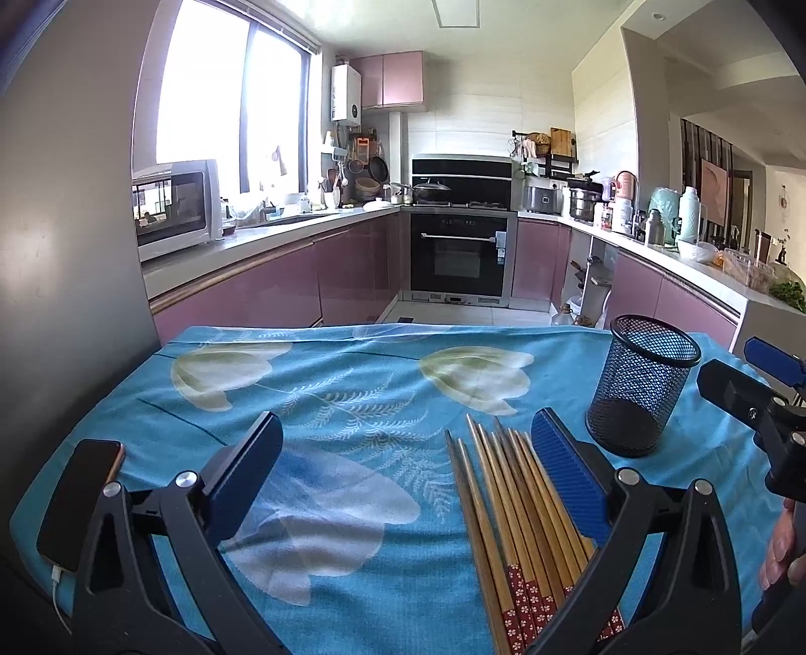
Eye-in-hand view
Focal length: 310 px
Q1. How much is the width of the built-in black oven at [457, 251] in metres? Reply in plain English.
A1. Approximately 0.738 m.

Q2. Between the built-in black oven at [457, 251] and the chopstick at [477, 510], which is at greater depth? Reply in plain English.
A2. The built-in black oven, I'd say.

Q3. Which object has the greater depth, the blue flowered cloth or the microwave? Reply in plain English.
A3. My answer is the microwave.

